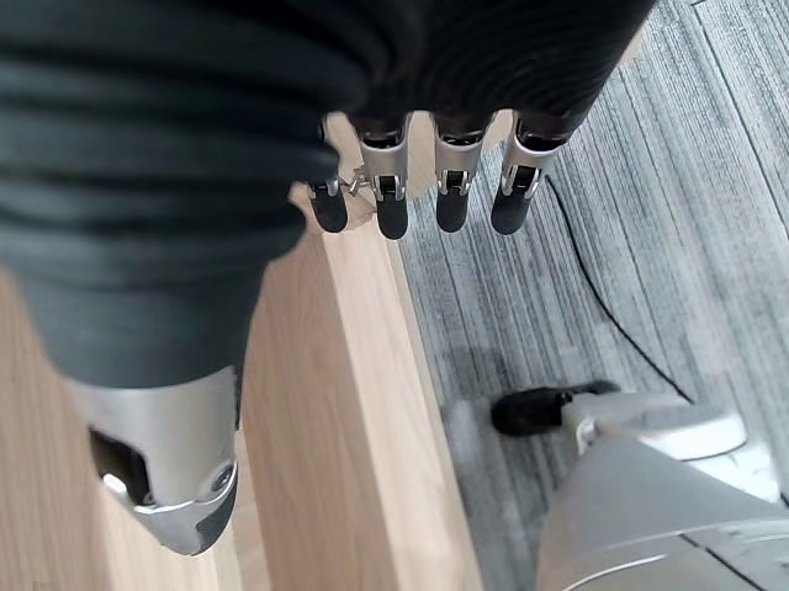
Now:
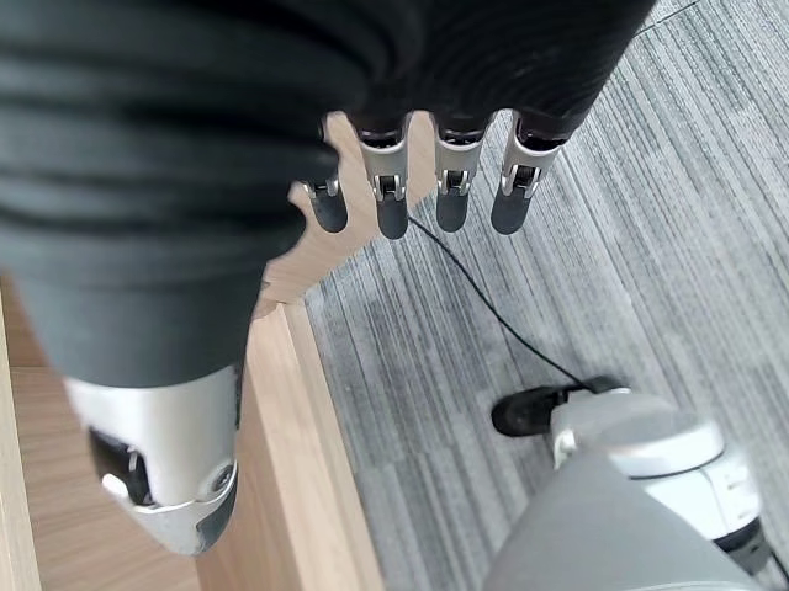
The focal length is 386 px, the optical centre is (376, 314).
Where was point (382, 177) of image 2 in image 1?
on the gripper
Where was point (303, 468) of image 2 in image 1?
[396, 391]
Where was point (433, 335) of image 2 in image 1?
[550, 261]
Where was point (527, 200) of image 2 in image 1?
on the gripper
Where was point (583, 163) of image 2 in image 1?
[744, 83]
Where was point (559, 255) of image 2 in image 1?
[710, 179]
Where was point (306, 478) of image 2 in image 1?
[398, 402]
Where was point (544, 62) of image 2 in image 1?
on the gripper
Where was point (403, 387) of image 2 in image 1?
[509, 315]
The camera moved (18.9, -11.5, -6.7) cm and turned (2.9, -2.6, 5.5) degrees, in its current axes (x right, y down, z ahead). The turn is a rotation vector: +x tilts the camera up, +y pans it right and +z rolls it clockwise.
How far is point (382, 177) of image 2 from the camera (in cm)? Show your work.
Same point in image 1: it moves with the camera, so can't triangulate
Estimated depth ≈ 15.9 cm
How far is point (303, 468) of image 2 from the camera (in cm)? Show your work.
Same point in image 1: (396, 391)
Lens distortion: small
Corrected for the turn = (396, 391) rotated by (-2.9, 2.6, -5.5) degrees = (422, 409)
Shift in x = 422 - 303 = 119 px
Pixels from centre = 422 - 376 = 46 px
Depth = (focal length · move right - pixels from centre · move ahead) / shift = (386 · 18.9 - 46 · (-6.7)) / 119 = (7295.4 - (-308.2)) / 119 = 7603.6 / 119 = 63.9 cm
